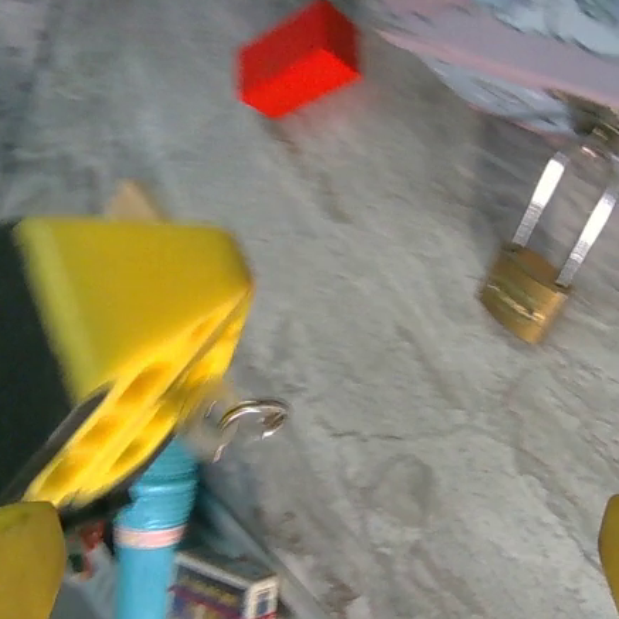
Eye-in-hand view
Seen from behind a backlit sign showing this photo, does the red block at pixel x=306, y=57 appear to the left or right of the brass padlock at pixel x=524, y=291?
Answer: right
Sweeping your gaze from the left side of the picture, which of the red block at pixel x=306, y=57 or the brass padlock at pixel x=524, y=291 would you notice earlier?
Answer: the red block
